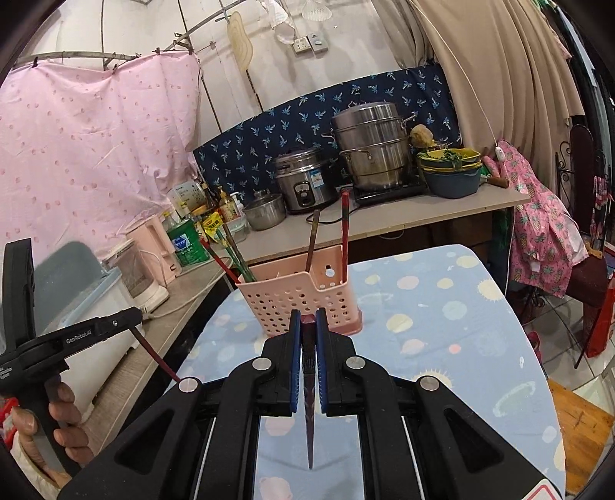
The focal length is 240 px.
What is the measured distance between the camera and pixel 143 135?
2.756 ft

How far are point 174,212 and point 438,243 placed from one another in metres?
1.220

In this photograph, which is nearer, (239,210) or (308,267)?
(308,267)

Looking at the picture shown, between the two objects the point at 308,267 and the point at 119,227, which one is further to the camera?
the point at 119,227

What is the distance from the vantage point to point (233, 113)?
1149mm

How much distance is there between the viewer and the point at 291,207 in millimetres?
1016

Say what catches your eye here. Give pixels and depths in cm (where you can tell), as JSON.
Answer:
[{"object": "pink perforated utensil holder", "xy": [300, 296], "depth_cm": 37.5}, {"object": "matching dark red chopstick", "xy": [309, 415]}]

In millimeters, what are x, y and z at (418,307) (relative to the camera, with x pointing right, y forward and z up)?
(198, 393, -88)

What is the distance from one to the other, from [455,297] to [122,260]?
0.965 meters

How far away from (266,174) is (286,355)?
4.188 feet

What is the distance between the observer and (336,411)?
0.063 m

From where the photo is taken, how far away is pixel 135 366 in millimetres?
388

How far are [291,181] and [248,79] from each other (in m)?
0.752

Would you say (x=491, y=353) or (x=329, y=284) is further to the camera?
(x=329, y=284)

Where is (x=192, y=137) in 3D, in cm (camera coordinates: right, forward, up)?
(-68.9, 116.0, 71.4)

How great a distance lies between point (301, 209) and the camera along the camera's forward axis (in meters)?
0.997

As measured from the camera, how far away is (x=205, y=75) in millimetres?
1022

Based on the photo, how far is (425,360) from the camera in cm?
29.5
